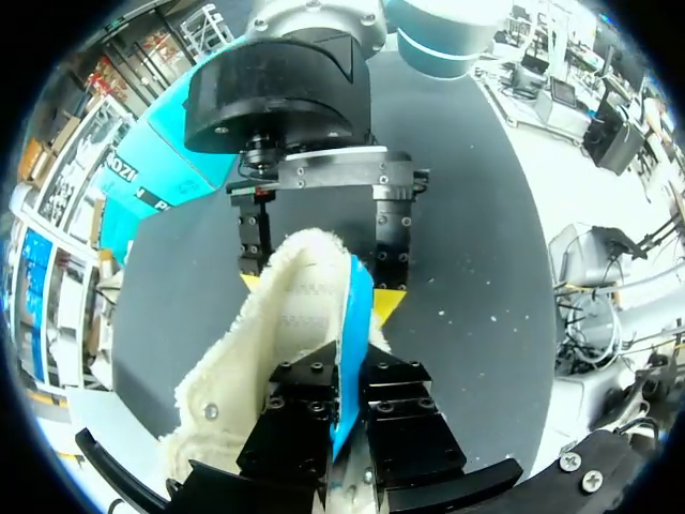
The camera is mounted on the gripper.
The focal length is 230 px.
From the camera's point of view, is the surface at (409, 117) or the surface at (228, 302) farther away?
surface at (409, 117)
What's the camera depth reading for the surface at (421, 174)? Answer in cm. A rough figure will do. Number only.
11
Can you measure the surface at (222, 164) to the surface at (425, 357)? Answer in cm. A rough figure will do. Number only.
33
Estimate the distance that separates the surface at (409, 117) and the surface at (421, 174). Answer in cm. A rough figure will do. Number only.
18
What is the depth value of the surface at (222, 164)? Answer in cm. A rough figure will do. Number only.
26
What's the range from the camera to the surface at (425, 357)? Answer in cm. A rough figure will do. Number only.
15
Where along the depth axis is the surface at (206, 241), counting from the camera? Answer in cm. A rough figure will do. Number only.
23
